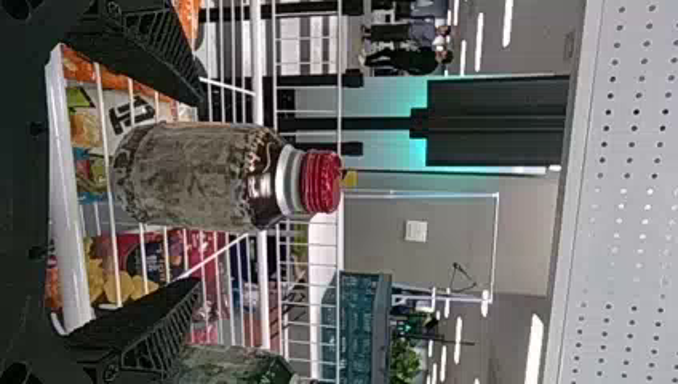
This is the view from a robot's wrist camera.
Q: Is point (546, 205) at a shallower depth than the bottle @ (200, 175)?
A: no
